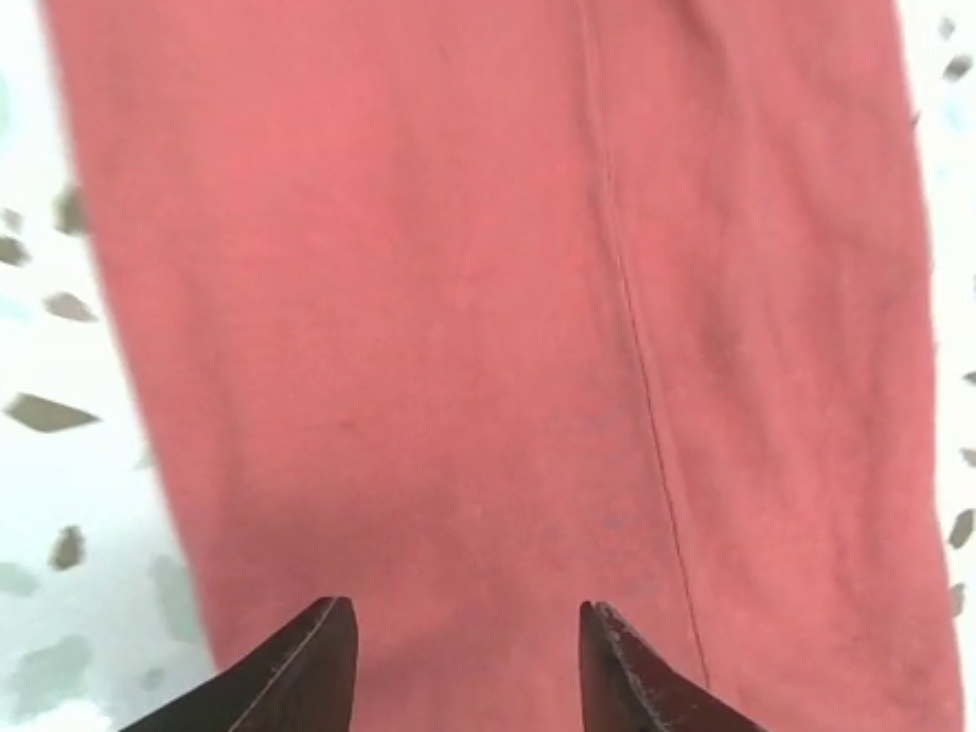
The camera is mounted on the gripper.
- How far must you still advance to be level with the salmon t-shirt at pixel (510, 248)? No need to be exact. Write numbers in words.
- eleven centimetres
